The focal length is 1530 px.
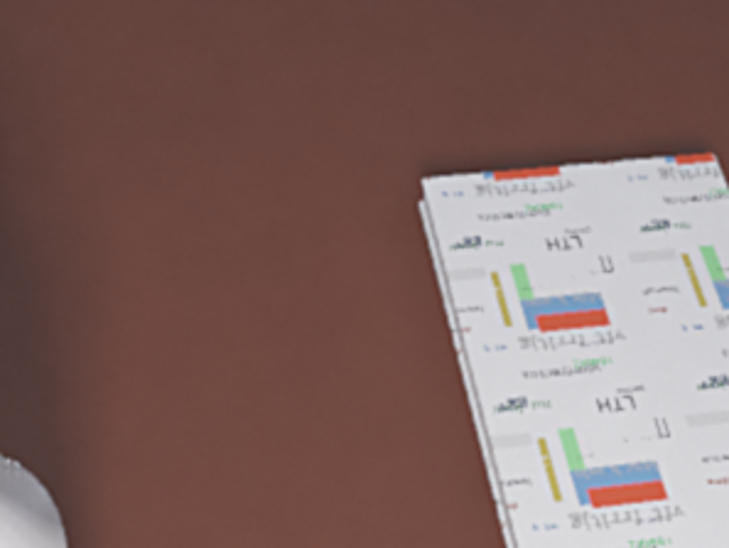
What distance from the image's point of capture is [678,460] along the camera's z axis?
523mm

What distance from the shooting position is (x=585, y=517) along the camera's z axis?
0.506 m

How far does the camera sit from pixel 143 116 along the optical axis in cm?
62.9

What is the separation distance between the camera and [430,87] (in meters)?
0.650

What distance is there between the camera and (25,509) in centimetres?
34.3

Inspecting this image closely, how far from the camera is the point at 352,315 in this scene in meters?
0.571

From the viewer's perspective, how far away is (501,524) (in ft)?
1.697

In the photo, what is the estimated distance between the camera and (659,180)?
605 millimetres
